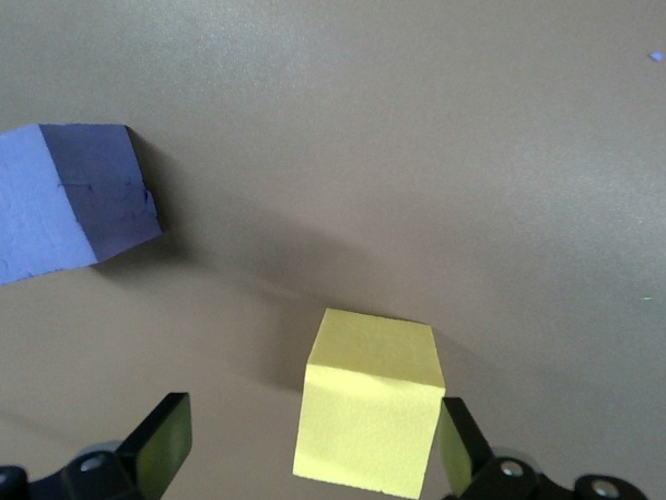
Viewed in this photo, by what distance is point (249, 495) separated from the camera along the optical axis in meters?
0.282

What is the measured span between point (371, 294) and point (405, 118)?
9.5cm

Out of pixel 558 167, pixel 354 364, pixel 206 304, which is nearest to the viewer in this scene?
pixel 354 364

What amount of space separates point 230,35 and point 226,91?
0.026 metres

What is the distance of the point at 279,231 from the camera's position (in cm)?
23.4

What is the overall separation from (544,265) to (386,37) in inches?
5.51

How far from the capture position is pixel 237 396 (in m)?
0.264

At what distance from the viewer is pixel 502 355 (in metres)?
0.235

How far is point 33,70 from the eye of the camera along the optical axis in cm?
23.1

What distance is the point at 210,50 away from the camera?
21.6 centimetres

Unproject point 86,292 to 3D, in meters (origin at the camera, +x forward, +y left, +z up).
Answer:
(0.260, 0.150, -0.026)

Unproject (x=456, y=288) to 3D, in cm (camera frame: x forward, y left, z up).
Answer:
(22.9, -6.7, -2.1)

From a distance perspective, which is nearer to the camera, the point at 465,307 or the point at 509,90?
the point at 509,90

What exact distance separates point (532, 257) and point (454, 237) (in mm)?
42

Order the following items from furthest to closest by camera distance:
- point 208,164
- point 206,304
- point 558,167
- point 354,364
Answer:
1. point 206,304
2. point 208,164
3. point 558,167
4. point 354,364

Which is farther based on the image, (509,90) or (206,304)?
(206,304)

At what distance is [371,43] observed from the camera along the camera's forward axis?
20.5 cm

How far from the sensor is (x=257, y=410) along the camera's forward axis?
0.265 m

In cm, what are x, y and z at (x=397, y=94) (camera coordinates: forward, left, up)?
(20.9, -3.2, 7.6)

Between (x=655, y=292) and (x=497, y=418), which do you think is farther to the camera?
(x=497, y=418)

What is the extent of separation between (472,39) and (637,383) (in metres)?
0.204

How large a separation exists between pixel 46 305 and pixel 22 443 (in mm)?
112

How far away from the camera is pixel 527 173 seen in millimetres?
210
